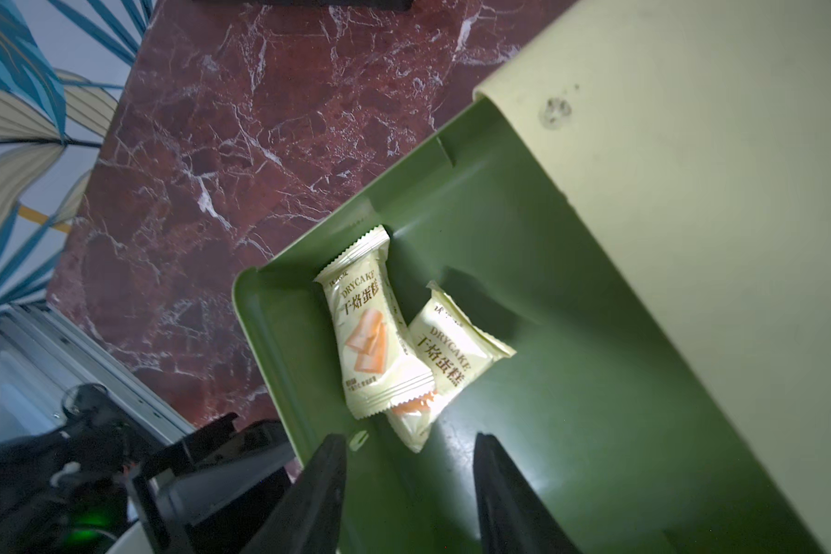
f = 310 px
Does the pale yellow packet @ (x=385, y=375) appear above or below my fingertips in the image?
Above.

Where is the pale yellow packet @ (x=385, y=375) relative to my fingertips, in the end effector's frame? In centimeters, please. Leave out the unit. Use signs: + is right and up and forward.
[-1.2, -2.4, 5.4]

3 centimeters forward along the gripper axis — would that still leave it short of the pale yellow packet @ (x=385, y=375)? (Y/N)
Y.

